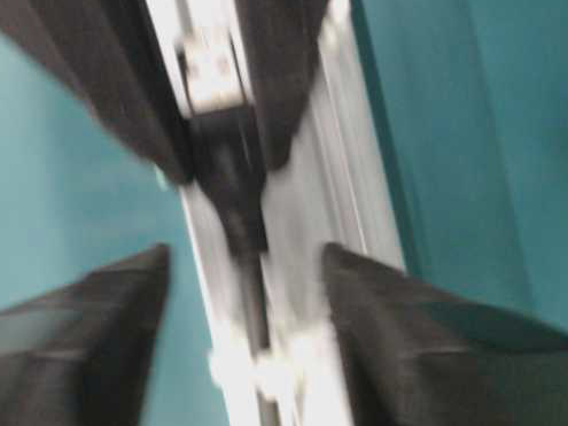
- the surface at (418, 260) z-depth: 245 mm
- the surface at (560, 47) z-depth: 250 mm
- the surface at (434, 240) z-depth: 245 mm
- the surface at (1, 163) z-depth: 243 mm
- the surface at (25, 162) z-depth: 243 mm
- the surface at (479, 204) z-depth: 247 mm
- lens-to-surface at (95, 159) distance: 244 mm
